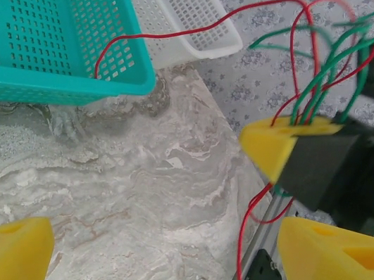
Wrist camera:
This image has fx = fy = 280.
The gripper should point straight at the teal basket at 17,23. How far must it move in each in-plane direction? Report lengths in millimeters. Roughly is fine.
left by 191 mm, up by 42 mm
